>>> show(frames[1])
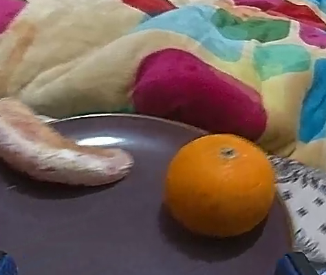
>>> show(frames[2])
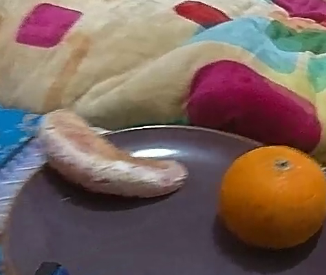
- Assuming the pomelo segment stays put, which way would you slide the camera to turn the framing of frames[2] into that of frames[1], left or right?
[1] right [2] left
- [1] right
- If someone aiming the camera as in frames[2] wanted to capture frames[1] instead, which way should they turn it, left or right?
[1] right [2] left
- [1] right
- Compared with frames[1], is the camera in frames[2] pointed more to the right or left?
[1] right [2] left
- [2] left
